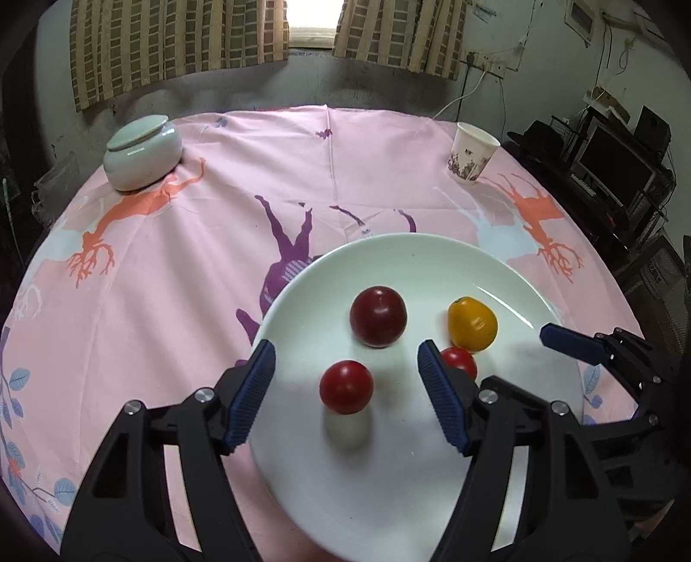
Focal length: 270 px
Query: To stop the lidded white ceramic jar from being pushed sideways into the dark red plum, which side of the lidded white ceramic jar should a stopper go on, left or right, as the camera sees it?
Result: right
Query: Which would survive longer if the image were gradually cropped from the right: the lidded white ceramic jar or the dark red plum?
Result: the lidded white ceramic jar
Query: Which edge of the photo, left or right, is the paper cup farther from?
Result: left
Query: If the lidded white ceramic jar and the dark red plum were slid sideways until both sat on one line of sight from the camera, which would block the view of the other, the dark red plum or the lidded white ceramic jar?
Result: the dark red plum
